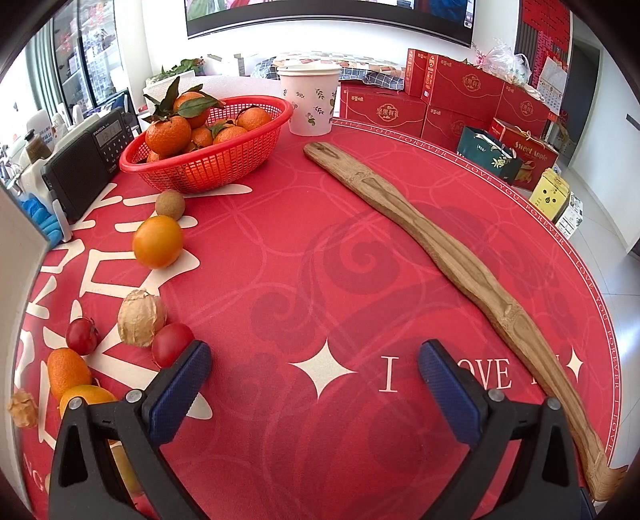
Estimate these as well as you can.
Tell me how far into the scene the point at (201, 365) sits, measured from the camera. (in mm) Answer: 99 mm
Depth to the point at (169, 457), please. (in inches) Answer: 3.1 in
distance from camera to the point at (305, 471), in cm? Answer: 8.1 cm
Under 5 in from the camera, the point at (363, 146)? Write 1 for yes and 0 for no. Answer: 0
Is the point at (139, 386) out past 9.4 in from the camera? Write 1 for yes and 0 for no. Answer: 0
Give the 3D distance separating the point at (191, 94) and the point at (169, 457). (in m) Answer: 0.274 m
